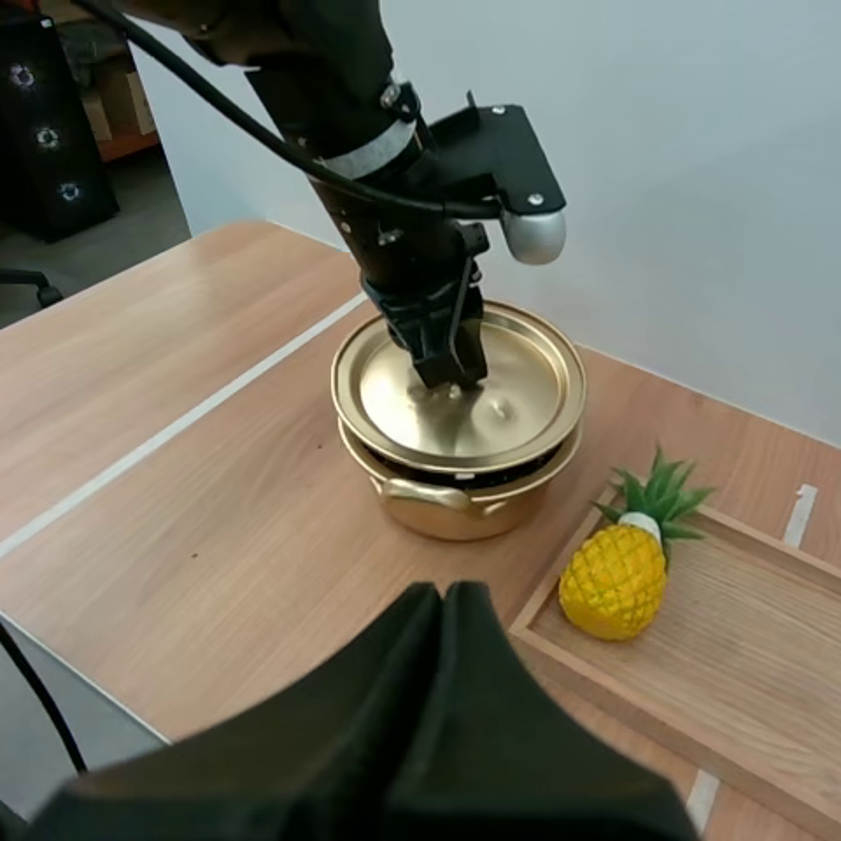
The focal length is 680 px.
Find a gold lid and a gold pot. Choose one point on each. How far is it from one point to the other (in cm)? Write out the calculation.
Gold lid: at (496, 424), depth ≈ 43.7 cm
Gold pot: at (458, 463), depth ≈ 40.3 cm
Gap across the image ≈ 3.1 cm
Depth gap = 43.7 - 40.3 = 3.4 cm
Distance = √(gap across the image² + depth gap²) = √(3.1² + 3.4²) = 4.6 cm
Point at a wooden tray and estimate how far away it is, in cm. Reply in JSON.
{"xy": [817, 691], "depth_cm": 40.1}
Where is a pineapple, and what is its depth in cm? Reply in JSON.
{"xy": [614, 579], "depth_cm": 38.1}
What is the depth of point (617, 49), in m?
0.478
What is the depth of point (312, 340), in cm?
62.3
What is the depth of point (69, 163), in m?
1.877
